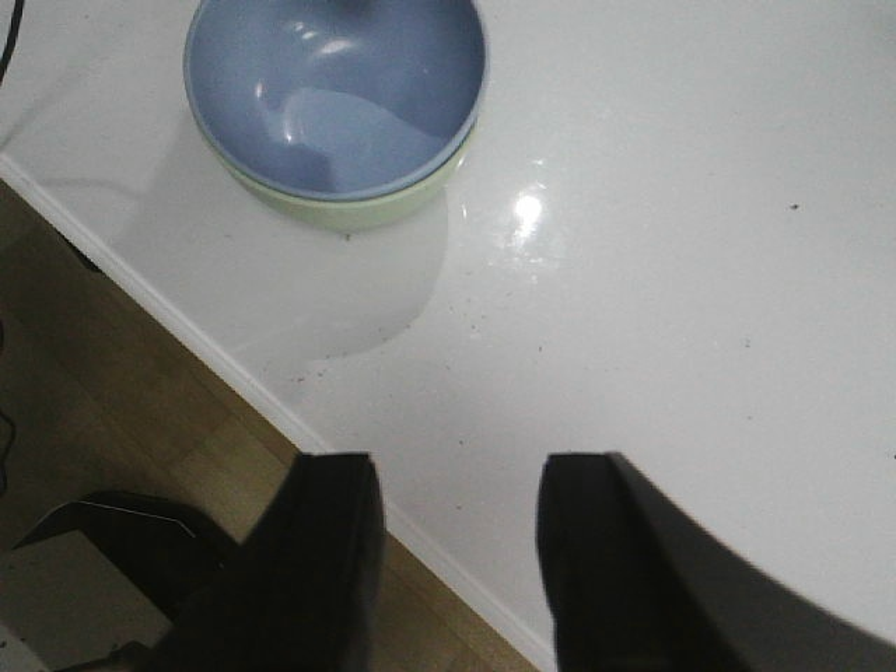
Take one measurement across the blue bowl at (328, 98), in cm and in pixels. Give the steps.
True span: about 12.7 cm
Edge pixels: (189, 100), (478, 100)
Apparent span = 478 - 189 = 289 px
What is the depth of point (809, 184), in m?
0.393
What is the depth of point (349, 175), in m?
0.359
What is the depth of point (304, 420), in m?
0.317
